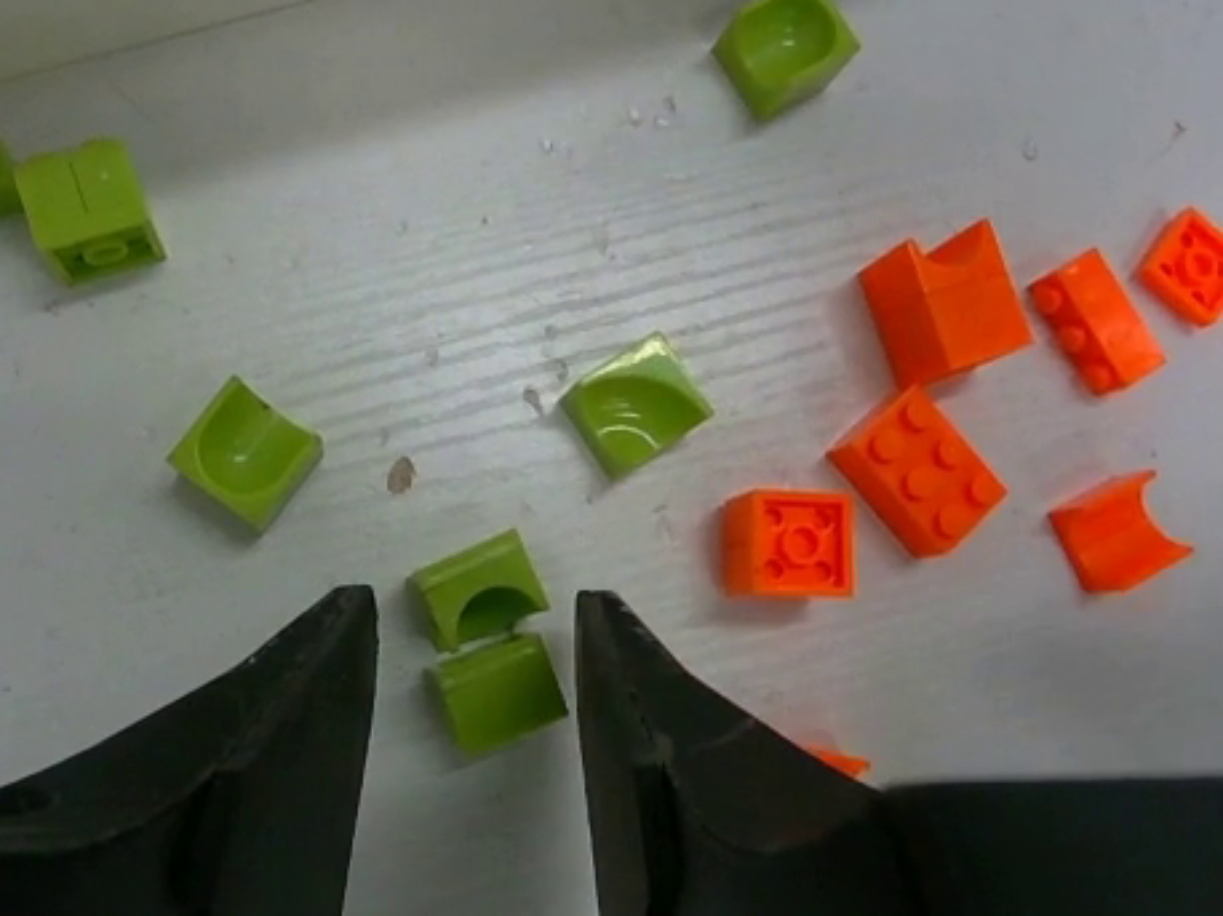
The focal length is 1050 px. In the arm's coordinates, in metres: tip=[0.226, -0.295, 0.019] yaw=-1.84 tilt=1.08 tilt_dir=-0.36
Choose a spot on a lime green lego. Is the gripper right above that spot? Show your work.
Lime green lego: pixel (786, 41)
Going straight down, the gripper lands at: (488, 612)
Gap right in the image ≈ 0.050 m
Gap up in the image ≈ 0.096 m
Image right, in the arm's axes = (cos(yaw), sin(yaw)) = (cos(-1.84), sin(-1.84)) = (-0.266, -0.964)
Image up, in the arm's axes = (-sin(yaw), cos(yaw)) = (0.964, -0.266)
Move = gap right · image right + gap up · image up = 0.050 · (-0.266, -0.964) + 0.096 · (0.964, -0.266) = (0.079, -0.074) m
New position = tip + move = (0.226, -0.295) + (0.079, -0.074) = (0.305, -0.369) m
Length of the move = √(0.079² + (-0.074)²) = 0.108 m
Lined up (within 0.02 m)? 0.108 ≥ 0.02, so no
